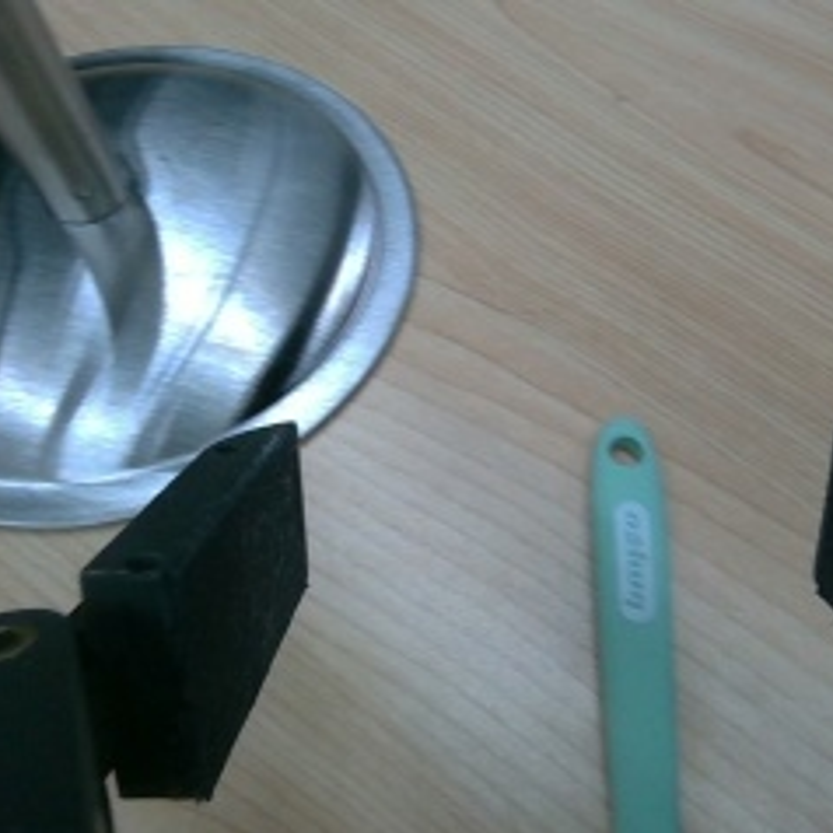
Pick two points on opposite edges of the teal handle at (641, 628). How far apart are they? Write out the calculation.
True size ≈ 1.4 cm
Endpoints: (600, 630), (670, 627)
Apparent size = √((670 − 600)² + (630 − 627)²) = 70 px
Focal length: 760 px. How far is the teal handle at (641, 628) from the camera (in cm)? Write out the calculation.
Depth = focal length × true size ÷ apparent size = 760 × 1.4 ÷ 70 = 15.2 cm
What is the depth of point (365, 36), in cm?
23.1
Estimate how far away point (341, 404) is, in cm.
16.9
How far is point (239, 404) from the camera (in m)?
0.168
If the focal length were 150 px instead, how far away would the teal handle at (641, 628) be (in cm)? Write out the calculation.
Depth = focal length × true size ÷ apparent size = 150 × 1.4 ÷ 70 = 3.0 cm
